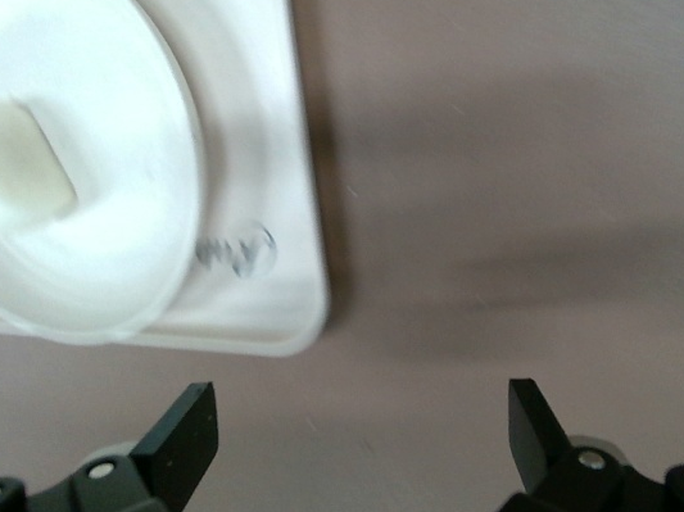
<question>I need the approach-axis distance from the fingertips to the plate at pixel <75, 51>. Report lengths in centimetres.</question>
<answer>9.4 cm.</answer>
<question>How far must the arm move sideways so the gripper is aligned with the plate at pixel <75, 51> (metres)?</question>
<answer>0.146 m left.</answer>
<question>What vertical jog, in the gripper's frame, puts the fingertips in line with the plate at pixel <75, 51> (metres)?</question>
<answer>0.127 m up.</answer>
